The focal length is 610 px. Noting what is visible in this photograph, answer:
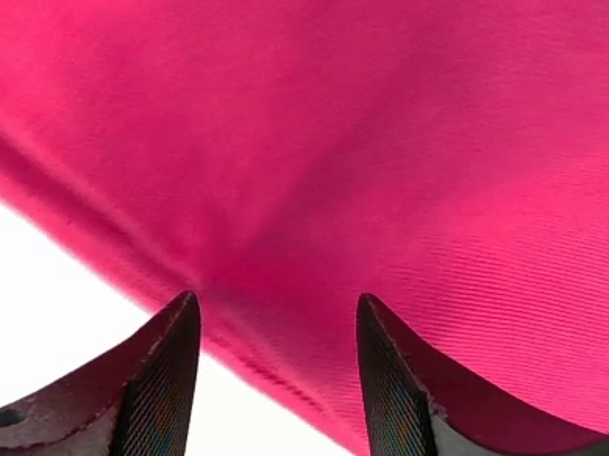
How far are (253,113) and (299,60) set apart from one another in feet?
0.050

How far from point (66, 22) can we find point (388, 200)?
8.1 cm

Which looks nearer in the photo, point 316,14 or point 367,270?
point 316,14

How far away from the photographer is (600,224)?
15.0 cm

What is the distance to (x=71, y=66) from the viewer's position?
0.129 meters

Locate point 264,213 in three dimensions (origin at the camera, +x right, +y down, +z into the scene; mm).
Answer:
(-10, -4, 145)

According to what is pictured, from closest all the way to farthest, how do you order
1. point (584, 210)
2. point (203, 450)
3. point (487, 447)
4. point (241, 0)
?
point (487, 447)
point (241, 0)
point (584, 210)
point (203, 450)

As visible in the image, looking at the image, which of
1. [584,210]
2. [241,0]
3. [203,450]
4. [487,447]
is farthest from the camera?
[203,450]

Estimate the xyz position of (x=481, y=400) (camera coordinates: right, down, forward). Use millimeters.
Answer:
(24, 23, 83)

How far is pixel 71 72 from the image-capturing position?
0.129 m

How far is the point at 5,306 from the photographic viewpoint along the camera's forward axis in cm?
16.8

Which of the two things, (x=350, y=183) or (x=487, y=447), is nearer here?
(x=487, y=447)

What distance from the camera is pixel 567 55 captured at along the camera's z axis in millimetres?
130

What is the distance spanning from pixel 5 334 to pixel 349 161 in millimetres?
110

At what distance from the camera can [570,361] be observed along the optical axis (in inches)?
6.59

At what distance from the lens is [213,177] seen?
5.55 inches

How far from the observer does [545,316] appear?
159 mm

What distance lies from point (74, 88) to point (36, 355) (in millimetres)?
86

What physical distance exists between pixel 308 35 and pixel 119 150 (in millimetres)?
49

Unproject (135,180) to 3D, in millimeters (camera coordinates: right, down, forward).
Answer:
(-39, -11, 140)

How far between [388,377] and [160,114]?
0.247ft

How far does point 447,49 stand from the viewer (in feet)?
0.426

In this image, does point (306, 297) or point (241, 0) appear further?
point (306, 297)
